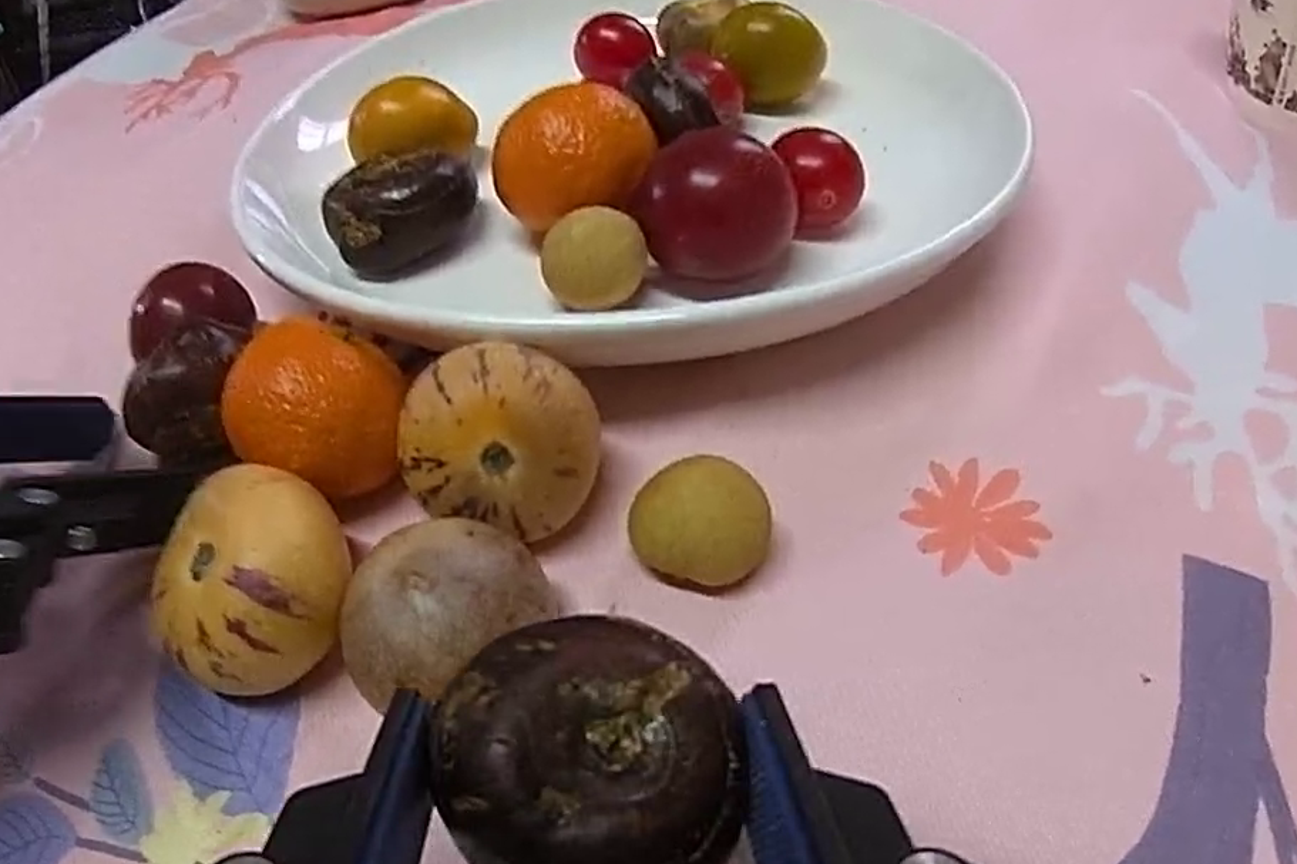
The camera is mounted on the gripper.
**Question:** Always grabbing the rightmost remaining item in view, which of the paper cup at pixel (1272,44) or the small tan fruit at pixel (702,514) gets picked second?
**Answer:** The small tan fruit

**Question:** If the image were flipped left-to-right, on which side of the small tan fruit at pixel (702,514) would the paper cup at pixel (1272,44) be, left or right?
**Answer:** Left

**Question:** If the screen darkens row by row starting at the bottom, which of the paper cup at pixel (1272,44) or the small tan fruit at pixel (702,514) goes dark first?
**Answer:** The small tan fruit

